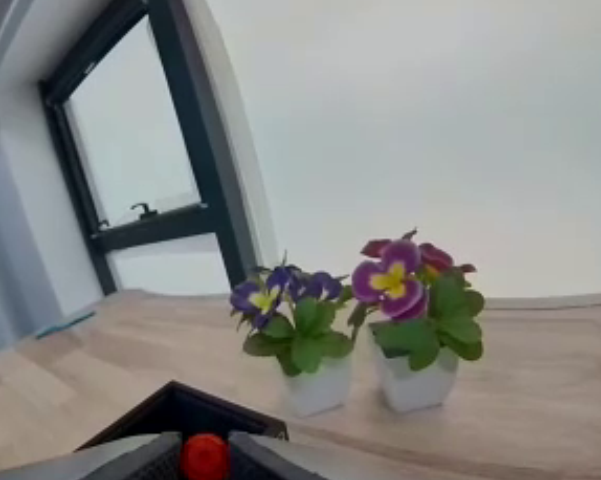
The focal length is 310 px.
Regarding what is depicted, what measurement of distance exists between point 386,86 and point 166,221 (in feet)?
2.75

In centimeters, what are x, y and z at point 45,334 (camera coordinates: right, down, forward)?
(-64.6, 23.7, 60.7)

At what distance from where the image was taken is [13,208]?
1123 mm

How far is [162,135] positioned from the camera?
1042mm

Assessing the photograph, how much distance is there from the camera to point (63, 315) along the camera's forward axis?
3.861 ft

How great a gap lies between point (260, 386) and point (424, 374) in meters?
0.18

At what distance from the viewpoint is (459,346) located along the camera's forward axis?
225mm

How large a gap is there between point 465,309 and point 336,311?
97 millimetres

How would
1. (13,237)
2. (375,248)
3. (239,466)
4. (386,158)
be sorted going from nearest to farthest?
1. (239,466)
2. (375,248)
3. (386,158)
4. (13,237)

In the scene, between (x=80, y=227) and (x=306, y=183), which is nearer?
(x=306, y=183)

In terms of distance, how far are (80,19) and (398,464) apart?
60.03 inches

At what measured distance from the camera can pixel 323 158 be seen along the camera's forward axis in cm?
87.0

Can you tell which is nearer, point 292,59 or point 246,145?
point 292,59

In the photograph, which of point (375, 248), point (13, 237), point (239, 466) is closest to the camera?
point (239, 466)

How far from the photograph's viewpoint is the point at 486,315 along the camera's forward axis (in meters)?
0.40

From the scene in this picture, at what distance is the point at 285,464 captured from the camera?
0.08 metres

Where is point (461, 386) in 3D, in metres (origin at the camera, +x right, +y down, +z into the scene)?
(0.162, 0.134, 0.288)

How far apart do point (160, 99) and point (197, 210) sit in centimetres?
42.2

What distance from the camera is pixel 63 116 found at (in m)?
1.20

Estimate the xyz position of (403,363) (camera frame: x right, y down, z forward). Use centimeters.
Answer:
(8.3, 9.3, 24.2)

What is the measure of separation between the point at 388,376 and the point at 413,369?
38 millimetres

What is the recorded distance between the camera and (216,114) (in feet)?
2.99

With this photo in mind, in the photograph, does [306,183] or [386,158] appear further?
[306,183]
